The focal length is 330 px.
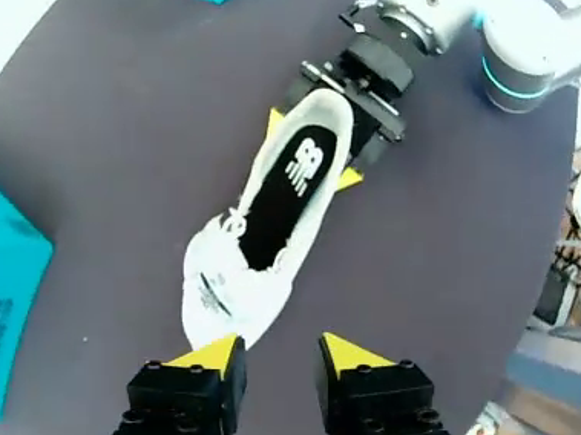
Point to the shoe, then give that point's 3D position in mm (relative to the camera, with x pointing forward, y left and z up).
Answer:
(241, 271), at (312, 48, -53)

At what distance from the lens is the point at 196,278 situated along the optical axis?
320 mm

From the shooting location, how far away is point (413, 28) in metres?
0.270

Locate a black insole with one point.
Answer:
[295,181]

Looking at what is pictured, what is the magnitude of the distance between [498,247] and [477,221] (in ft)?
0.178

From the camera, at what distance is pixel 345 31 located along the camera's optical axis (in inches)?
16.05

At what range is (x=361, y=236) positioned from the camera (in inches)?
14.82

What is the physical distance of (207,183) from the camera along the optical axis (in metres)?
0.369

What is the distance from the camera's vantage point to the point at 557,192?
41.0 centimetres

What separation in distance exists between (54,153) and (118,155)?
0.110 metres

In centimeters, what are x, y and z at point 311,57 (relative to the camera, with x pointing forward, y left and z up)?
(39.8, -3.0, 21.5)

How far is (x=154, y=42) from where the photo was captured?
0.384 m

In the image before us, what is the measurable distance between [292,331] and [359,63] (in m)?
0.291

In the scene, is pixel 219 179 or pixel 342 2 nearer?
pixel 219 179

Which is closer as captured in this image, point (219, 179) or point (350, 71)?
point (350, 71)

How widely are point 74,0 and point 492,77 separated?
672mm

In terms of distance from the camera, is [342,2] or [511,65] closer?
[511,65]

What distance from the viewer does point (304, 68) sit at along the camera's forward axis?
0.320 meters

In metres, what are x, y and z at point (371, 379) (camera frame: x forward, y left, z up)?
(0.077, -0.022, -0.043)
